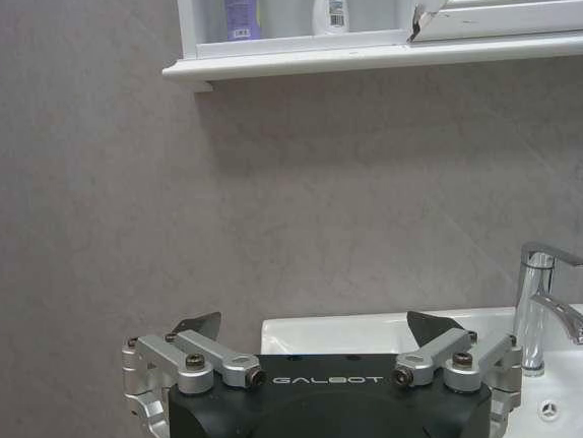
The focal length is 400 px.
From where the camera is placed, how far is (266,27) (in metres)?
0.580

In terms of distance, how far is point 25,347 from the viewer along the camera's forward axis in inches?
27.30

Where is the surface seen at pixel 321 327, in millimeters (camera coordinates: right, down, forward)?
(48, 174, 636)

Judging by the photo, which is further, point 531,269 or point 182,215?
point 182,215

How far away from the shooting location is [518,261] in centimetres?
63.1

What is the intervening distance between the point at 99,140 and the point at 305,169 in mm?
322

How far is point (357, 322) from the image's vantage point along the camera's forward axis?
640 mm

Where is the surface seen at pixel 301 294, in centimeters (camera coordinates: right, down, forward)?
(1.6, 12.3, 65.3)

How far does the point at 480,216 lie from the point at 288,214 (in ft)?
0.980

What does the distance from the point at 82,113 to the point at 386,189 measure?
0.479 metres

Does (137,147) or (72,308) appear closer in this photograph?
(137,147)

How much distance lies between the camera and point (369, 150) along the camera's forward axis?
0.607m

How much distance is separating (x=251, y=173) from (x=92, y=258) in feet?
0.983

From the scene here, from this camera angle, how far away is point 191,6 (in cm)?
48.6

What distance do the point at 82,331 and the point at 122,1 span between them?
0.531 meters

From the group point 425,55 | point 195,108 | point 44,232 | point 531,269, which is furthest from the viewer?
point 44,232

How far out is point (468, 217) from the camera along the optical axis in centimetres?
62.0

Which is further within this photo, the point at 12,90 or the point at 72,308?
the point at 72,308

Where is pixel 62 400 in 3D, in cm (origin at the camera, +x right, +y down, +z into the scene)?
(-41.2, 32.8, 71.1)

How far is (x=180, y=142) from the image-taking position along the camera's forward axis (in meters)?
0.616

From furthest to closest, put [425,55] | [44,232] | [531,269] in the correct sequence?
[44,232], [531,269], [425,55]

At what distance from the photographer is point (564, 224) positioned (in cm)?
61.7

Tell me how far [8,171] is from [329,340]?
22.64 inches
